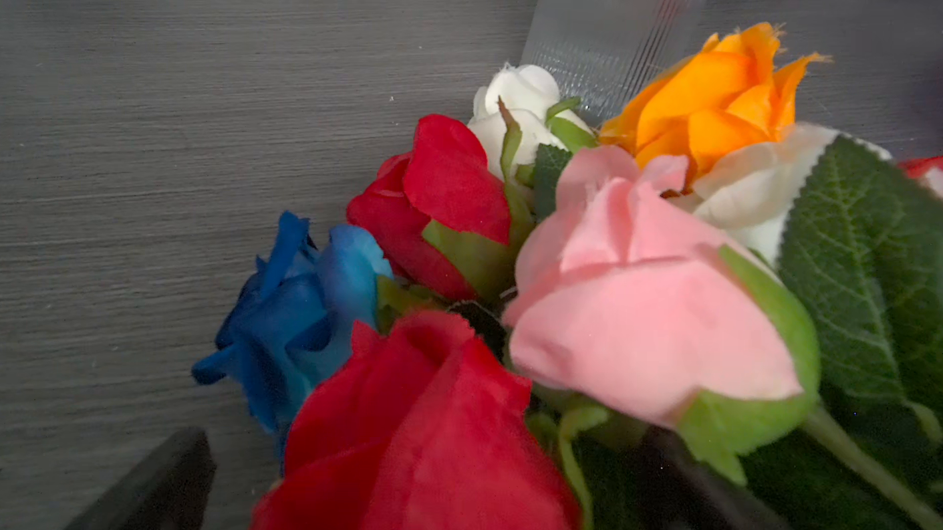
Along the approach direction, how far is the white rose seen at 524,85 past the fingertips? (in cm) Something like 12.5 centimetres.
Q: lateral offset of the white rose seen at 524,85 from the end effector's fingertips. (in cm) I'd say 4.6 centimetres right.
Is it an upward or downward move in the gripper's image to point at the white rose seen at 524,85? Nudge it up.
